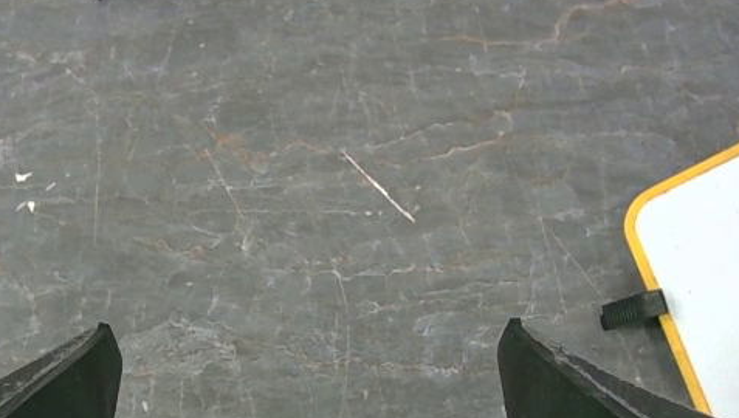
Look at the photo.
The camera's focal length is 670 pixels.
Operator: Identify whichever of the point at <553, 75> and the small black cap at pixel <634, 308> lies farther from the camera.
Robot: the point at <553, 75>
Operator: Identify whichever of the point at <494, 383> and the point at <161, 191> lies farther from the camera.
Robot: the point at <161, 191>
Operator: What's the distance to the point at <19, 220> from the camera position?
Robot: 40.5 cm
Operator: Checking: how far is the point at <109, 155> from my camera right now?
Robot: 43.1 cm
